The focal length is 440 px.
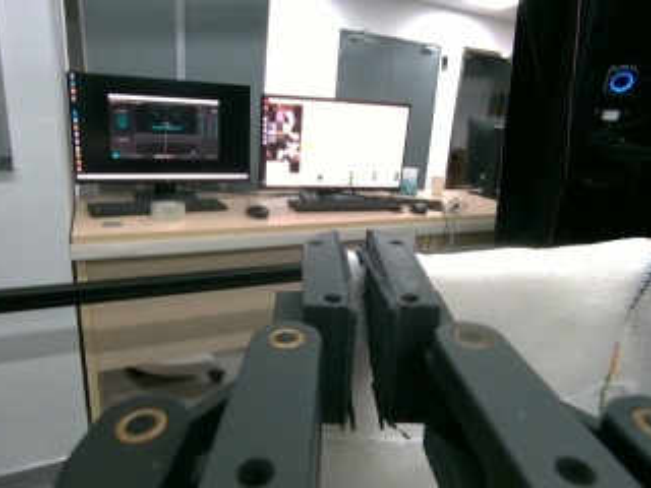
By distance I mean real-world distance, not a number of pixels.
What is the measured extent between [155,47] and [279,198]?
0.714 metres

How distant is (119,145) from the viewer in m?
1.451

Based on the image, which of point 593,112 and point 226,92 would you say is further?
point 226,92

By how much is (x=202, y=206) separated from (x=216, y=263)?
0.281 m

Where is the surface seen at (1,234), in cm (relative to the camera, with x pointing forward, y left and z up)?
(101.0, 77.1, 2.2)

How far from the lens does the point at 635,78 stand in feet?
4.179

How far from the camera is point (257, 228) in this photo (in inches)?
52.64

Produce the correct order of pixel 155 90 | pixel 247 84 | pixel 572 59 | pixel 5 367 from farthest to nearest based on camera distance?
pixel 247 84, pixel 155 90, pixel 572 59, pixel 5 367

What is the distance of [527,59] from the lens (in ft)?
4.122

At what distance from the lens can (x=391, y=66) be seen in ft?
16.904

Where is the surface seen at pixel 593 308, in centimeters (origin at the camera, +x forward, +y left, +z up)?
(14.9, -8.8, -2.1)

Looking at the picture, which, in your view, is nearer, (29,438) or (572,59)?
(29,438)

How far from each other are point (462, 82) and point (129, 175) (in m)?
5.419

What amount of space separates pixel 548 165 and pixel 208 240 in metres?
1.041

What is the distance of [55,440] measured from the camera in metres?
1.200

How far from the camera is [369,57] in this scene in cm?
498.2

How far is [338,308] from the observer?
0.080 meters

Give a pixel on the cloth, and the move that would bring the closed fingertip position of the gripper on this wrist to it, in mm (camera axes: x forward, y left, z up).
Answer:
(548, 306), offset (35, -69, -13)
